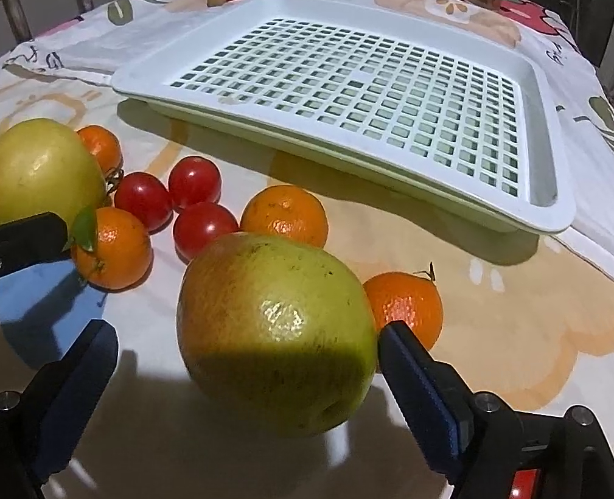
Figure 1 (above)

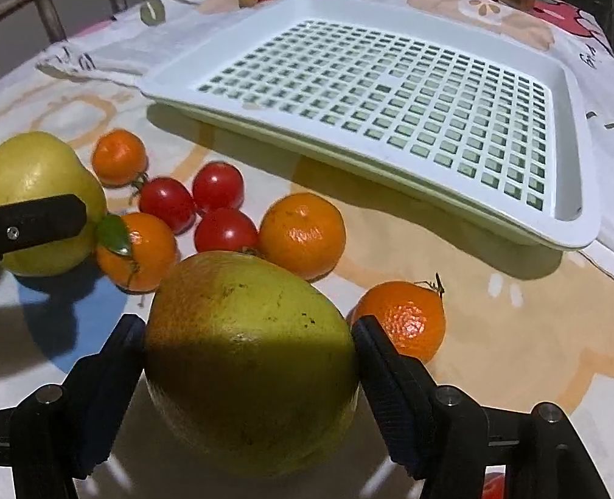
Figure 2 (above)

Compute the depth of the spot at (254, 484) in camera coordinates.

12.4 centimeters

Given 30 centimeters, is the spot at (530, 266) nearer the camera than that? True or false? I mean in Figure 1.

true

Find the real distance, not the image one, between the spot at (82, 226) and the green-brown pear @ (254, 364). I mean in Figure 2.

10.7 centimeters

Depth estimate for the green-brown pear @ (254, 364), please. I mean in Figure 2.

8.2 centimeters

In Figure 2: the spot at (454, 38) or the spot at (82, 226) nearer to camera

the spot at (82, 226)

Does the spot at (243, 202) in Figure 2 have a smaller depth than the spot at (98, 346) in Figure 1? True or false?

false

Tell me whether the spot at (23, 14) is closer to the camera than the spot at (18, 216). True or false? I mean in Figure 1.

false

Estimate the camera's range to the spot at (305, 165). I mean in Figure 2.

23.1 centimeters

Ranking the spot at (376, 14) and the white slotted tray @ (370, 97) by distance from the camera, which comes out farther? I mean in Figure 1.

the spot at (376, 14)

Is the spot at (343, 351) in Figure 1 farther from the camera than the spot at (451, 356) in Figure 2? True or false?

false

